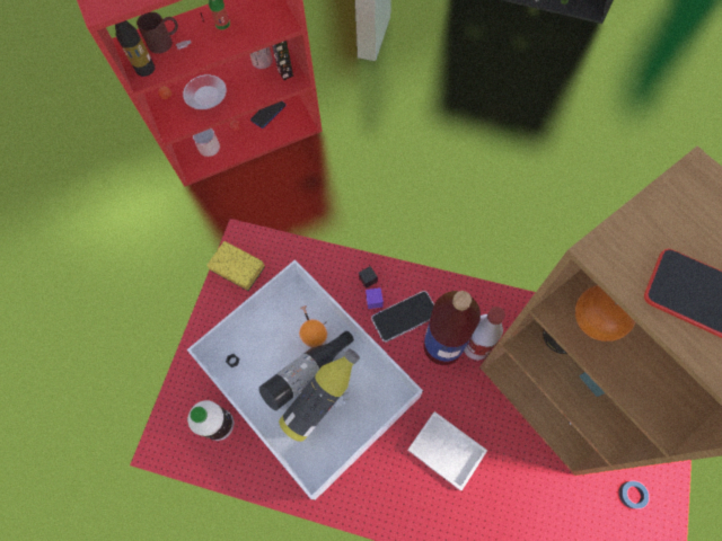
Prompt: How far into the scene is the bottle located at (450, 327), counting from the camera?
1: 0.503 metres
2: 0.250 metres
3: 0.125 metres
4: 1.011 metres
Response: 4

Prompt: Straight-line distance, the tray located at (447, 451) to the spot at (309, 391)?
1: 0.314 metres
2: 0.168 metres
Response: 1

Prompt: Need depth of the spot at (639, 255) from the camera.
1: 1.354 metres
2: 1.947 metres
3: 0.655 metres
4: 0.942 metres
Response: 3

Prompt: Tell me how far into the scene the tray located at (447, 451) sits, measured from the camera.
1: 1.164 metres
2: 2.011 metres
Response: 1

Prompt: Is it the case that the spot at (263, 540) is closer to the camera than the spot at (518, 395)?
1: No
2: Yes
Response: 1

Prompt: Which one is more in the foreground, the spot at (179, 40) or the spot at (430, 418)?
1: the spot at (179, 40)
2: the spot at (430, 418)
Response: 2

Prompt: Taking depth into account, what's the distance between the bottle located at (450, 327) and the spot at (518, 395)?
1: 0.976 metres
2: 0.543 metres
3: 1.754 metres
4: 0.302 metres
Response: 4

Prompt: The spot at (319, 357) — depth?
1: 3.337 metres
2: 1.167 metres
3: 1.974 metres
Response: 2

